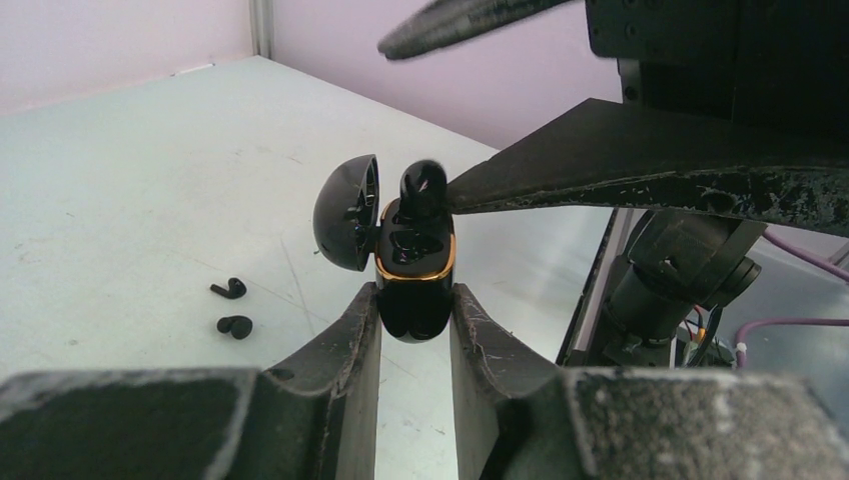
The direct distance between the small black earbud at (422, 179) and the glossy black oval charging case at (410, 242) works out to 2 centimeters.
